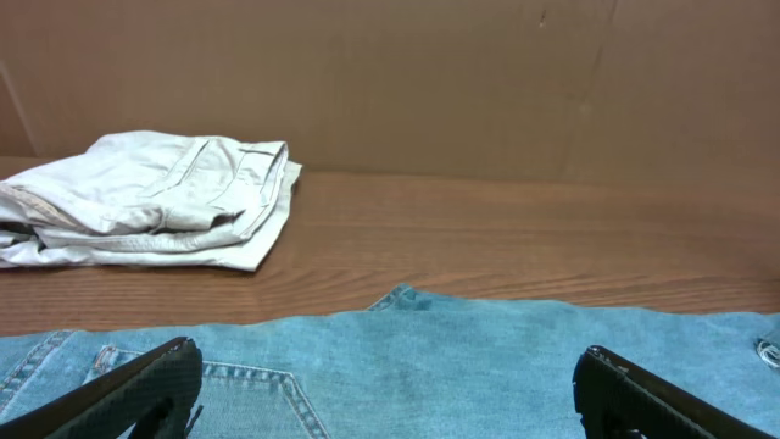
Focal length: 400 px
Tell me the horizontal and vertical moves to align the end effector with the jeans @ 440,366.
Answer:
Right 3.9cm; down 16.3cm
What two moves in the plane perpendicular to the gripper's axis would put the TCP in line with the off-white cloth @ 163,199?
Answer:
Left 24.0cm; down 9.1cm
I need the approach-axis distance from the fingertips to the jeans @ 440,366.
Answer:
Approximately 15.4cm
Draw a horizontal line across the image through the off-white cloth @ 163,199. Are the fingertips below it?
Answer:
Yes
